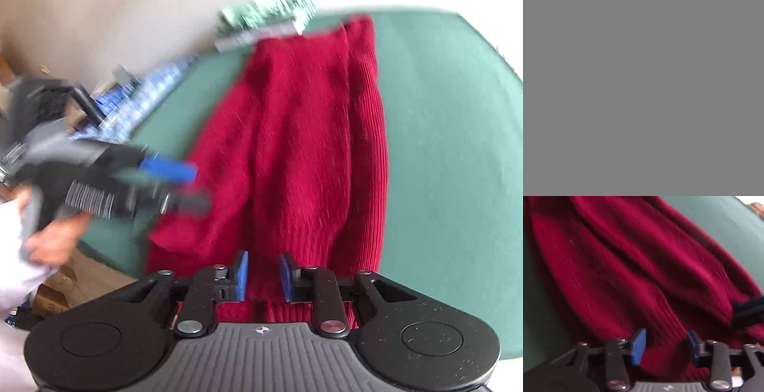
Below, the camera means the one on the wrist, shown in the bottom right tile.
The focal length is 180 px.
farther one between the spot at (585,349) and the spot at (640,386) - the spot at (585,349)
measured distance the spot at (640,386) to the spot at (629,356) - 1.3 in
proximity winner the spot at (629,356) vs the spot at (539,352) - the spot at (629,356)
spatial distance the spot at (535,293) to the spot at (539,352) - 3.0 in
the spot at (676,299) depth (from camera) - 7.4 in
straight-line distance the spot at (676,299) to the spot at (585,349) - 4.7 in
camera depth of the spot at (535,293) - 8.0 in
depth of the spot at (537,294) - 7.9 in
